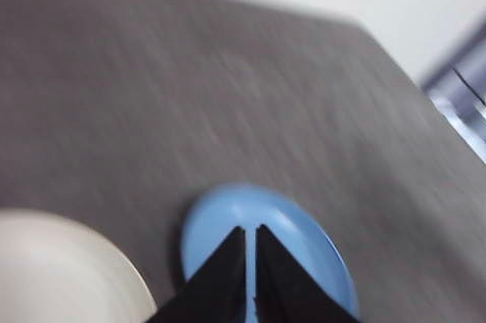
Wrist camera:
Operator: The blue plate at [247, 206] is fixed in place; which horizontal direction should the white plate at [24, 290] be shifted to reach it?
Robot: right
Operator: Should the gripper be moved down or up in the picture so that it moves away from the white plate at [24, 290]?
Robot: up
Operator: In the image, to move the white plate at [24, 290] to the blue plate at [247, 206], is the direction down or up?
Robot: up
